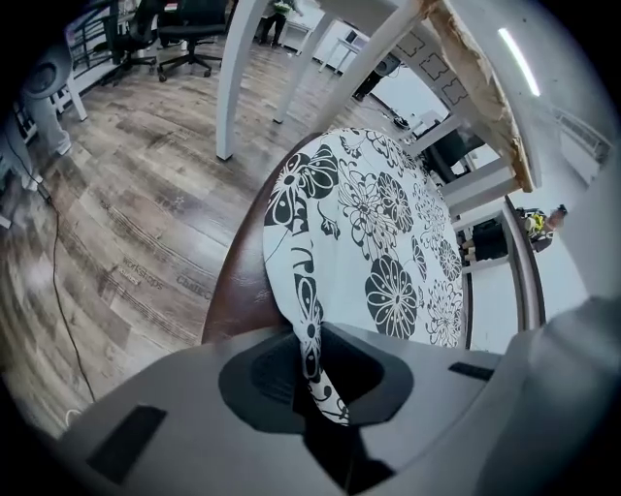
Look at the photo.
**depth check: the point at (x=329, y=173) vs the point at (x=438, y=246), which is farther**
the point at (x=438, y=246)

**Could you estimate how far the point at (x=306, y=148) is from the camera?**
4.8 in

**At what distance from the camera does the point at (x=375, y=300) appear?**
5.3 in

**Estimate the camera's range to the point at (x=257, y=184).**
23.1 in

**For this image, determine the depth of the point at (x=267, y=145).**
26.1 in

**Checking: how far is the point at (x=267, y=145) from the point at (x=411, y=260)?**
33.0 in

